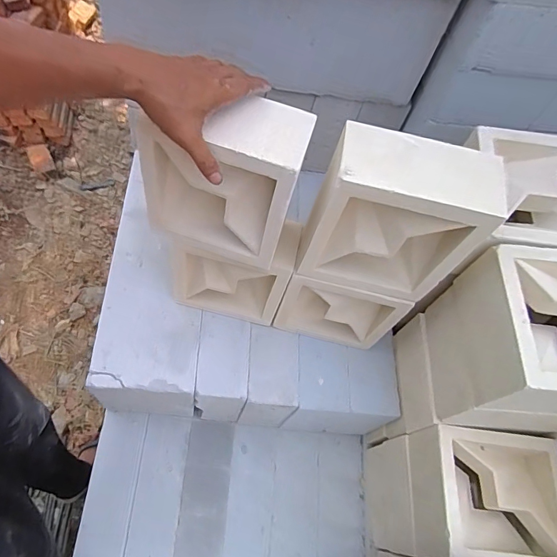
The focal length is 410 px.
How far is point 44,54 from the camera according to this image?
36.8 centimetres

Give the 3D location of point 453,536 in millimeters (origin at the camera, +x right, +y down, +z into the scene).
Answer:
(244, 364, 559)

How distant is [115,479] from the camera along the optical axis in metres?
0.757

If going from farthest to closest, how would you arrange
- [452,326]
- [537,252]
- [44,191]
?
[44,191]
[452,326]
[537,252]

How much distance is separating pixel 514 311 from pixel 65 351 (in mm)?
1205

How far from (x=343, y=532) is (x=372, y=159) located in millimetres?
717

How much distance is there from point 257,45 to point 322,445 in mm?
801

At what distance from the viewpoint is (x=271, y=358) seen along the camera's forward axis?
0.763m

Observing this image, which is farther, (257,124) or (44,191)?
(44,191)

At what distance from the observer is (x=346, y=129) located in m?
0.545

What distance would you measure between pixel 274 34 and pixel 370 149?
1.305ft

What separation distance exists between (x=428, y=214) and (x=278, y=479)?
2.028 feet

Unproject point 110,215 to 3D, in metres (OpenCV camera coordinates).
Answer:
(-0.636, -0.227, 1.516)

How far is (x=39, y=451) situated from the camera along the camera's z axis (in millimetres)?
763

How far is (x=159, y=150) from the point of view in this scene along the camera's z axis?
1.666ft

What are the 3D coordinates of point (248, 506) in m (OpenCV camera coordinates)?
(-0.063, 0.475, 0.786)

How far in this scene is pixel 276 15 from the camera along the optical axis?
759 mm

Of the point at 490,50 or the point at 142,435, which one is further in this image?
the point at 142,435

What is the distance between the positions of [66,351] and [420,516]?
3.594ft

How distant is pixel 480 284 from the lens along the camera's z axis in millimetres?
617

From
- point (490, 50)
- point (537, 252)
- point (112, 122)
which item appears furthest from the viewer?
point (112, 122)

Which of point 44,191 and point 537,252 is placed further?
point 44,191

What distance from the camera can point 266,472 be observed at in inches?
32.86
